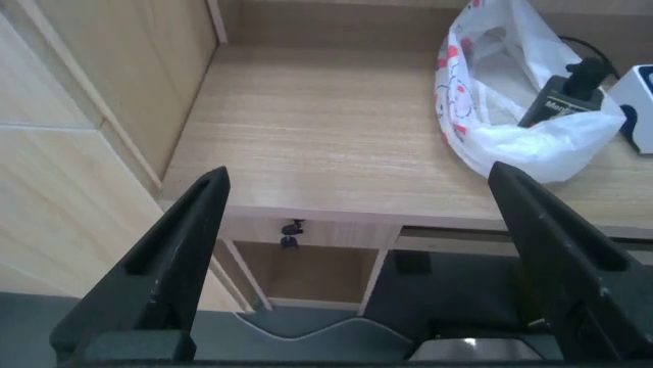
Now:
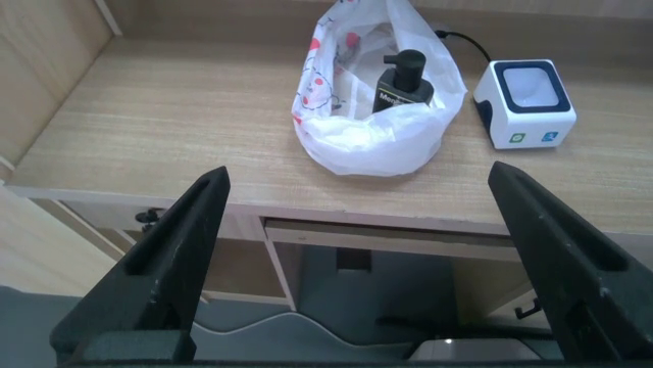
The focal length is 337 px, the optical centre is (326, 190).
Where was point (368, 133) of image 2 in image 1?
[544, 142]
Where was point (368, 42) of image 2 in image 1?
[481, 47]
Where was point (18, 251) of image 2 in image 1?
[109, 264]
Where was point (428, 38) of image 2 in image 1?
[557, 43]
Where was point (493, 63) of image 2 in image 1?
[636, 68]
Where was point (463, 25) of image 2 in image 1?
[563, 28]
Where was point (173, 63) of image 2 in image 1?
[290, 71]
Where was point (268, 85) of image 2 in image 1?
[393, 92]
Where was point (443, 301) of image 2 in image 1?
[508, 302]
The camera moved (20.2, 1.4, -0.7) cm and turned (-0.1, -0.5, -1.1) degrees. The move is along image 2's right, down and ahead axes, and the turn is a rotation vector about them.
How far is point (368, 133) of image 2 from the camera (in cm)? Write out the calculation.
Same point in image 1: (544, 142)
Lens distortion: small
Without the rotation = (544, 142) rotated by (0.1, 0.5, 1.1) degrees = (549, 145)
Shift in x = 549 − 368 = 181 px
Pixels from centre = 549 − 326 = 223 px
Depth = (focal length × move right − pixels from centre × move ahead) / shift = (337 × 20.2 − 223 × (-0.7)) / 181 = (6807.4 − (-156.1)) / 181 = 6963.5 / 181 = 38.5 cm
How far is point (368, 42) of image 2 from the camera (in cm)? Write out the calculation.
Same point in image 1: (481, 47)
Lens distortion: small
Without the rotation = (481, 47) rotated by (0.1, 0.5, 1.1) degrees = (487, 49)
Shift in x = 487 − 368 = 119 px
Pixels from centre = 487 − 326 = 161 px
Depth = (focal length × move right − pixels from centre × move ahead) / shift = (337 × 20.2 − 161 × (-0.7)) / 119 = (6807.4 − (-112.7)) / 119 = 6920.1 / 119 = 58.2 cm
